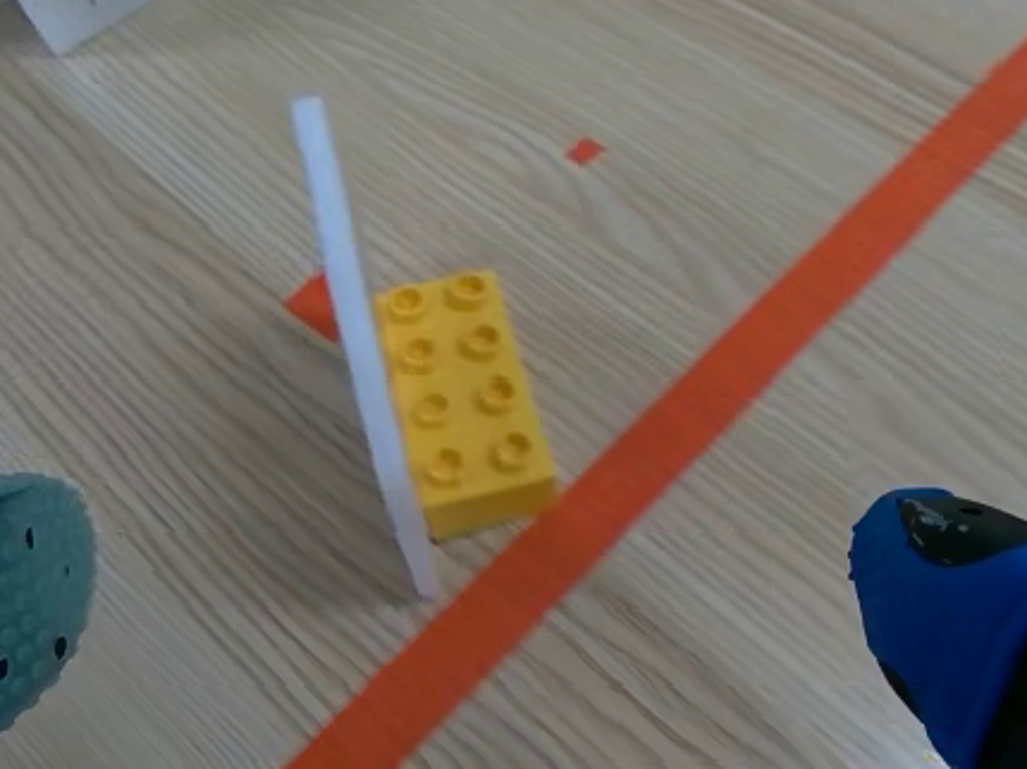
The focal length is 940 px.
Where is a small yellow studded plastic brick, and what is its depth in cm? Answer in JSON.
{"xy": [481, 464], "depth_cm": 21.5}
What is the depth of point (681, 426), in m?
0.243
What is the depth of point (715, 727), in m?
0.211
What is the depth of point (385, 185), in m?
0.285
